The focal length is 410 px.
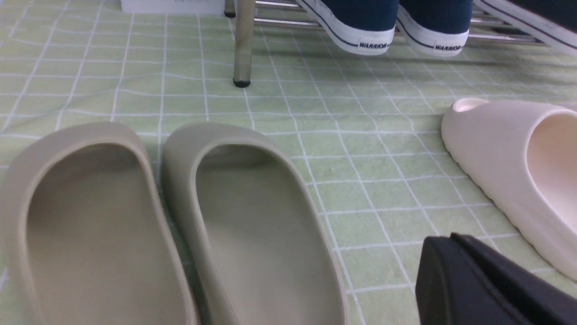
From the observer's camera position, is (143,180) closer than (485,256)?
No

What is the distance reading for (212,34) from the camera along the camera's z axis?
61.7cm

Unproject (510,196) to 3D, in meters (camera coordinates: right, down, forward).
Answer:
(0.201, 0.026, 0.373)

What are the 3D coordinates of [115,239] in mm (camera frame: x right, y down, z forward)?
(-122, 51, 286)

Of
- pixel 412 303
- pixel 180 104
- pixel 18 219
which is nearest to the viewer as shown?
pixel 18 219

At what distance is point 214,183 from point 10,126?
8.59 inches

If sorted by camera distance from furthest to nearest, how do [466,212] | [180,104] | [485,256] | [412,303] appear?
1. [180,104]
2. [466,212]
3. [412,303]
4. [485,256]

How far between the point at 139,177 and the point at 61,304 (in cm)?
10.1

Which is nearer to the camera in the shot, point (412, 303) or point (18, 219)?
point (18, 219)

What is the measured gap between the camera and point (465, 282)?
9.2 centimetres

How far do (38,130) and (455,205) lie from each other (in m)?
0.406

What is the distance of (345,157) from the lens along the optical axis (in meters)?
0.429

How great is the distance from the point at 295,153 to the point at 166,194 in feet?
0.484

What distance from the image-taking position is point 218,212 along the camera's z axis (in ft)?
1.060

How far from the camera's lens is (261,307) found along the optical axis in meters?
0.264

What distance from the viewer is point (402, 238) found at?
35.0 cm

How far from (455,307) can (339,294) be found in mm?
187

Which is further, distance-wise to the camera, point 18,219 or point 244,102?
point 244,102

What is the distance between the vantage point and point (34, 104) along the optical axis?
1.395 feet

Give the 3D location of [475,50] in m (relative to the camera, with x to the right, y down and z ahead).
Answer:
(0.328, -0.207, 0.724)

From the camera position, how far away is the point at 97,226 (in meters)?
0.293

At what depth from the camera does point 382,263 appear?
0.327m

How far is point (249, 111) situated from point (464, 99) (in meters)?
0.264
